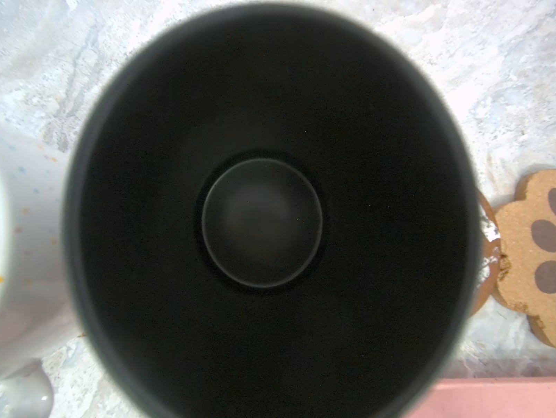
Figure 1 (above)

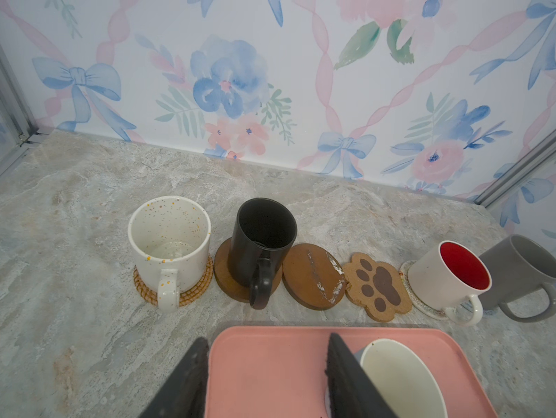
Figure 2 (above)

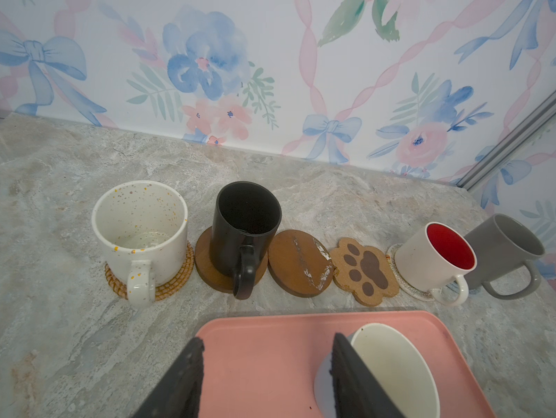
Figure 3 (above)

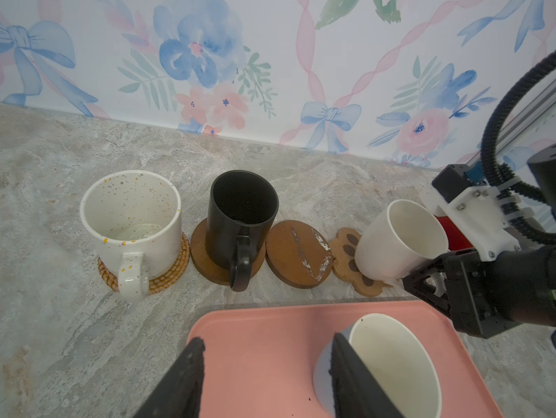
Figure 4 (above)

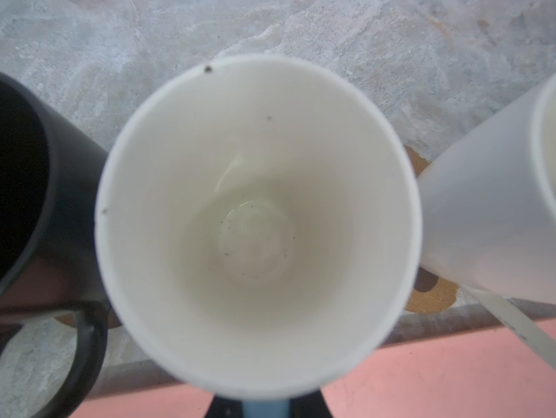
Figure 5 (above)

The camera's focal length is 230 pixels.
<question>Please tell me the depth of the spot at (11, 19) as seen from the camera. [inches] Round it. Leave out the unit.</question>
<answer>8</answer>
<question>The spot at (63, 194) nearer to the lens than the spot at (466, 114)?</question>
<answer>Yes.</answer>
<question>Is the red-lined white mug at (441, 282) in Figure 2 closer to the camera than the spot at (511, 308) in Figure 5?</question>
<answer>No.</answer>
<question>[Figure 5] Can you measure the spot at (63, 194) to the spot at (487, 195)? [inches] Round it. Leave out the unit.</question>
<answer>6</answer>
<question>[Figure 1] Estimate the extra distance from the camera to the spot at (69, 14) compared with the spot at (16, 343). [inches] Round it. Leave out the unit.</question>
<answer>4</answer>
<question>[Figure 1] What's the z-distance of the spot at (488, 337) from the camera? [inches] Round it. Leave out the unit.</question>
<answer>7</answer>
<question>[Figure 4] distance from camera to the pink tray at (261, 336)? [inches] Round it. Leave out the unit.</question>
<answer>11</answer>
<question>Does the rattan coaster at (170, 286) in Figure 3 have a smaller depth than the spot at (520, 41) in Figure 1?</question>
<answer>No.</answer>
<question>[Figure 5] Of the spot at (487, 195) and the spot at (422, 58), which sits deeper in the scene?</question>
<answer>spot at (422, 58)</answer>
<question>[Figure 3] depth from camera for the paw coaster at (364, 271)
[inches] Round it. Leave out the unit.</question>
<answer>16</answer>
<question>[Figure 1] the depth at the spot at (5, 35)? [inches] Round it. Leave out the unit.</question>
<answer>6</answer>
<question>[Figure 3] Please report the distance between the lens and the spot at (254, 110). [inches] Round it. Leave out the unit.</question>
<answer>20</answer>
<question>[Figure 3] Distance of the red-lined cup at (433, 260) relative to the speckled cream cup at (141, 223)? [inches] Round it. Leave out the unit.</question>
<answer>17</answer>
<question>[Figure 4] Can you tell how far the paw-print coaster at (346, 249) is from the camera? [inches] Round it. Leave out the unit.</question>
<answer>16</answer>
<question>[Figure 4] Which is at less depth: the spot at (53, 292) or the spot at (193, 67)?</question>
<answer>spot at (53, 292)</answer>
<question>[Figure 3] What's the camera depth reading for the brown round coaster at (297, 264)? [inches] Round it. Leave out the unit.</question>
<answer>14</answer>
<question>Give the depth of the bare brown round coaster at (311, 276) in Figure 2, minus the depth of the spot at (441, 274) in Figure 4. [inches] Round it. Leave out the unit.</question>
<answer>4</answer>
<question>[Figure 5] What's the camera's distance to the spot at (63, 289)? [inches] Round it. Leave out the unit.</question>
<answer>3</answer>
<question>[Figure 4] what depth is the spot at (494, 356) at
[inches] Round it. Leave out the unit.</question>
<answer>14</answer>
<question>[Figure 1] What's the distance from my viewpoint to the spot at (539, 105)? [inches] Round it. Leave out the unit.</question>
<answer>8</answer>
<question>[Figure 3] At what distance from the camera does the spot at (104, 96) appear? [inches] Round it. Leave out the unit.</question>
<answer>17</answer>
